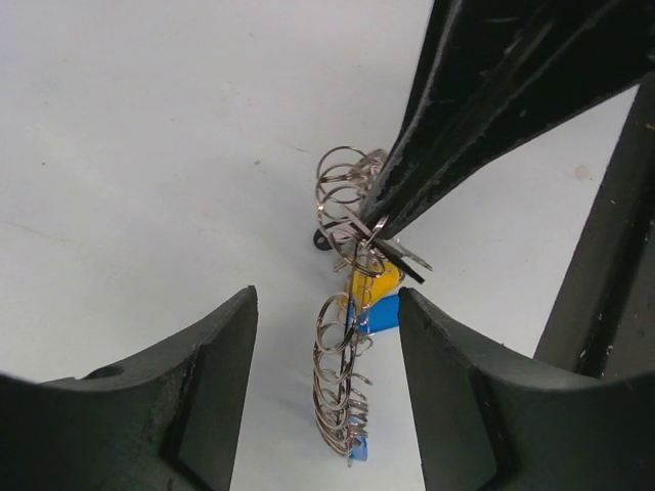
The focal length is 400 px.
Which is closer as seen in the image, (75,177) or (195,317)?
(195,317)

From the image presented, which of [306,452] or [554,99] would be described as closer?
[554,99]

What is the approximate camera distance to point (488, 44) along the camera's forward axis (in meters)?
0.075

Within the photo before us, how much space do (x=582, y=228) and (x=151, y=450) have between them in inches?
12.73

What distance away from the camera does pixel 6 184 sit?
1.038 ft

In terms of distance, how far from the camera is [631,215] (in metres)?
0.302

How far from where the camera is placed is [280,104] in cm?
33.7

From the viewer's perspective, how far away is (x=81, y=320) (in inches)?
11.02

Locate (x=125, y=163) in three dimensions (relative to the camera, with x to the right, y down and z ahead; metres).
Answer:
(-0.167, -0.070, 0.322)

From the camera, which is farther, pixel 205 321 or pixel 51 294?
pixel 51 294

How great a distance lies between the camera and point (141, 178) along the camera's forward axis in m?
0.317

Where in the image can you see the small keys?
[375,297]

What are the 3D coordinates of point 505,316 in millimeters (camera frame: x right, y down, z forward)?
(121, 47, 277)

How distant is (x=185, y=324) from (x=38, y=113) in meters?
0.235

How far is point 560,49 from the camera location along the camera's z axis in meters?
0.071

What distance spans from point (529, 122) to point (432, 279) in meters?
0.213

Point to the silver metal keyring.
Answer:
(342, 359)

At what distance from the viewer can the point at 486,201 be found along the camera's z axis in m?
0.304
